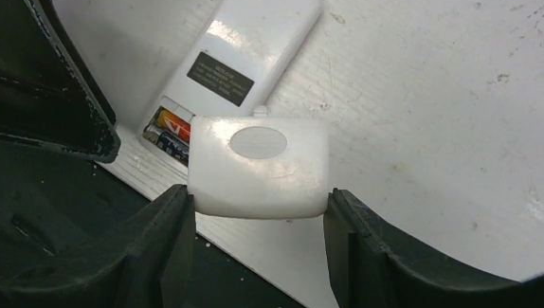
At what distance from the camera does the surface at (275, 172) appear in metres?
0.140 m
At what distance from the camera does the surface at (154, 298) appear in metres?
0.101 m
At what distance from the camera does the surface at (351, 99) appear in metres?
0.247 m
